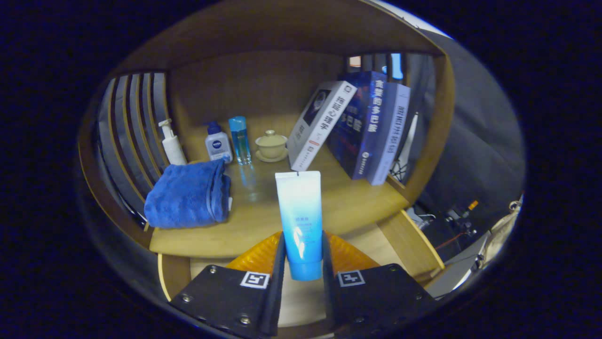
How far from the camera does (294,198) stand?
0.121 metres

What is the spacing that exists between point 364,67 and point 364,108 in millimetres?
196

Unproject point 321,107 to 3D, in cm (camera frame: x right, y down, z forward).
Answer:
(3.6, -17.2, 30.4)

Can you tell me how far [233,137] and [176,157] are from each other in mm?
165

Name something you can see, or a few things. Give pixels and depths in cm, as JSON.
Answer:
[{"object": "blue-white tube", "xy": [299, 221], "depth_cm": 12.0}, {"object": "leaning books", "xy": [361, 127], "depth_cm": 27.6}, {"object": "countertop", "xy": [264, 221], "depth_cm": 24.1}, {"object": "blue towel", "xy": [188, 195], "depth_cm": 19.8}]

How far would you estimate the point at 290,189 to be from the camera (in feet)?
0.395

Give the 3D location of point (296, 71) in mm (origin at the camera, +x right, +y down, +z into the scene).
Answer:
(-25, -334, 337)

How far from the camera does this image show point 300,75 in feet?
1.141

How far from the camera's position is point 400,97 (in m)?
0.203

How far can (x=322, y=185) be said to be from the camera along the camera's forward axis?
326 millimetres

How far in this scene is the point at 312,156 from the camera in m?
0.336

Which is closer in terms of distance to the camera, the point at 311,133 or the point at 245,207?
the point at 245,207

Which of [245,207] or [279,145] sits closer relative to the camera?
[245,207]

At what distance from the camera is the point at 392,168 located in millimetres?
1122

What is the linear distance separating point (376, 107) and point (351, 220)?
241 millimetres

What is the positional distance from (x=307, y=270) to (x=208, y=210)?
0.180 m

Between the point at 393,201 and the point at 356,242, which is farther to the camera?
the point at 356,242

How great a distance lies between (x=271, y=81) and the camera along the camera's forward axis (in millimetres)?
337
